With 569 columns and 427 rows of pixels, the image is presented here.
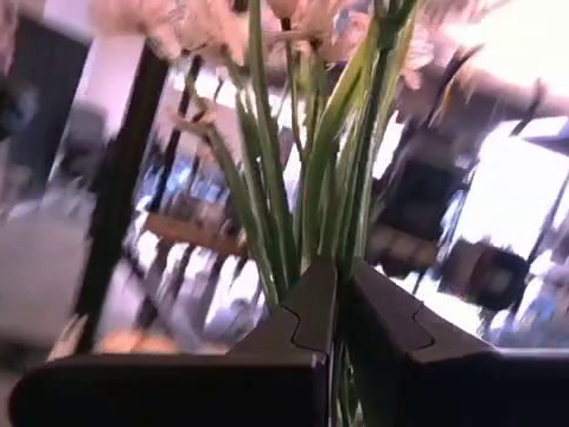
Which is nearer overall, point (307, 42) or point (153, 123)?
point (307, 42)

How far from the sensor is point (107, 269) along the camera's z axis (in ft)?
1.840

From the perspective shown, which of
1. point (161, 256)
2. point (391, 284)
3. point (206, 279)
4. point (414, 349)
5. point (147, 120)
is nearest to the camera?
point (414, 349)

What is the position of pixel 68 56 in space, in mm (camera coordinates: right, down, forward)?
(-1967, -1435, 3608)

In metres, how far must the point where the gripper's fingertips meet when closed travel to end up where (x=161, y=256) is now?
1.707

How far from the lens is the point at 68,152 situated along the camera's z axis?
12.097ft

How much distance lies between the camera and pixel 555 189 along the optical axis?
11.207ft

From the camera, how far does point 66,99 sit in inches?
145.86

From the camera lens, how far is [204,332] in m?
2.387

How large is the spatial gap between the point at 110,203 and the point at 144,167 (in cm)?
6.6

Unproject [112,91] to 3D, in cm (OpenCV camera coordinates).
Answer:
(-157.8, -111.8, 362.2)

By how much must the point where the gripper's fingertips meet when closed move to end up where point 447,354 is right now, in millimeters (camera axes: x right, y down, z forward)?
(7, 3, -53)

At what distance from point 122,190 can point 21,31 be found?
149.05 inches

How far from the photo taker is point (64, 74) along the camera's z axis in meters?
3.624

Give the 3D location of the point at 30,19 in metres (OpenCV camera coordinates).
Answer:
(-2.166, -1.657, 3.394)

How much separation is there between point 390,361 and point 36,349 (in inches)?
27.63

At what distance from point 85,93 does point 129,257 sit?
3699mm

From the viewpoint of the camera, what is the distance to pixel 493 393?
0.036 meters

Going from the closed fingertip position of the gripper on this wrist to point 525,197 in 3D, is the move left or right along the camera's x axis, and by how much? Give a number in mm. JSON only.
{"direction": "right", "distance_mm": 2273}

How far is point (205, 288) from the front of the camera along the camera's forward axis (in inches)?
115.84

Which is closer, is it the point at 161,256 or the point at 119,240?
the point at 119,240

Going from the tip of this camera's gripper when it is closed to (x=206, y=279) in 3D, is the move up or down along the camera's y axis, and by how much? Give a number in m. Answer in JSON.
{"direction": "down", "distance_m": 0.488}

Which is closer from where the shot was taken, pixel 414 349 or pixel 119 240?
pixel 414 349

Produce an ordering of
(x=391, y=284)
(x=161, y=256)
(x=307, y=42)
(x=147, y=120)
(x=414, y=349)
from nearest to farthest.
(x=414, y=349)
(x=391, y=284)
(x=307, y=42)
(x=147, y=120)
(x=161, y=256)

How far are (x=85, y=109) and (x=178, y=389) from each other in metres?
4.190

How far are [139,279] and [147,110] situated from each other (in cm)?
24.6

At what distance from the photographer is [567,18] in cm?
282.7
